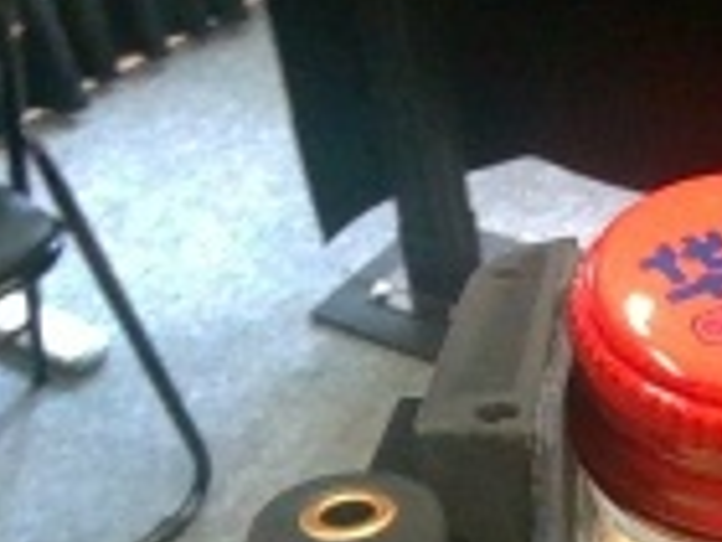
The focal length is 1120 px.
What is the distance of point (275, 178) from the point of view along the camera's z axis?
208.0 centimetres

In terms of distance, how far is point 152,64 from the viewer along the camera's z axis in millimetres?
2513

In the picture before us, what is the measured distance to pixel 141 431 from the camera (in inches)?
63.47

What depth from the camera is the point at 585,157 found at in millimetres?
1615

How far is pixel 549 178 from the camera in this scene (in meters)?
1.902

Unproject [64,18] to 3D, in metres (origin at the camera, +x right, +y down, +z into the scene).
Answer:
(-0.549, -0.487, 2.368)

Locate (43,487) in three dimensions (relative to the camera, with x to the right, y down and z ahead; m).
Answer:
(-0.393, 0.281, 1.567)

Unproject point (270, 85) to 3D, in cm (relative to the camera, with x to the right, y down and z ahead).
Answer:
(-16.6, -37.2, 236.7)

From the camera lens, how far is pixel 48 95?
2.371 meters

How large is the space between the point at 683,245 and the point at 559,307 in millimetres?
12

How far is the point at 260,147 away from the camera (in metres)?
2.176

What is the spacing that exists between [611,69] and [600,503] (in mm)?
1462

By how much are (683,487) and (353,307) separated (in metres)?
1.640

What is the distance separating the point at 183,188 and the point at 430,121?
695 millimetres

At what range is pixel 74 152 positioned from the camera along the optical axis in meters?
2.273

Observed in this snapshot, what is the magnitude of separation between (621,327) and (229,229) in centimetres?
190.6

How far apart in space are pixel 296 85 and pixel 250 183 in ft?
1.940

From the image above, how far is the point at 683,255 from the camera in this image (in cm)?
9.1
